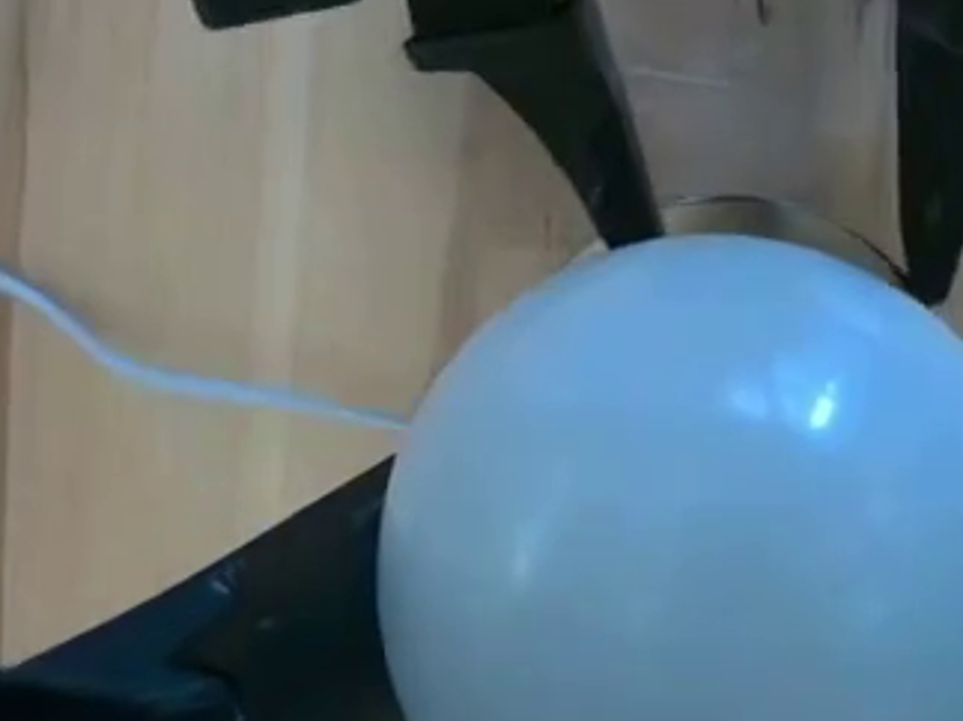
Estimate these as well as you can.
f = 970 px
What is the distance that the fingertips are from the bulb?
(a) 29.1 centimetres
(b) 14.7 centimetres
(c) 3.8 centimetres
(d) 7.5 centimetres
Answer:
(c) 3.8 centimetres
